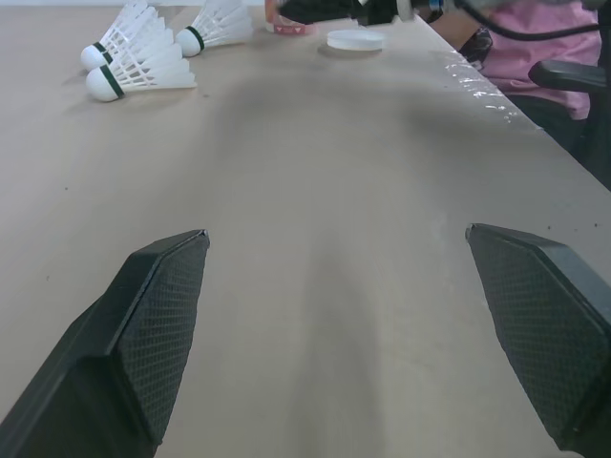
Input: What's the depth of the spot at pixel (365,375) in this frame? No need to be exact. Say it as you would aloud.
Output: thirteen centimetres
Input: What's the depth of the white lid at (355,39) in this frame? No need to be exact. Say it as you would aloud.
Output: forty-two centimetres
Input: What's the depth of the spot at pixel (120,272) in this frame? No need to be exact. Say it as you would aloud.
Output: seven centimetres
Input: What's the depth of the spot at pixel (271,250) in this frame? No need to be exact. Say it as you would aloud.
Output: eighteen centimetres
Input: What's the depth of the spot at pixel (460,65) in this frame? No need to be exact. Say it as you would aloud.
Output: forty centimetres
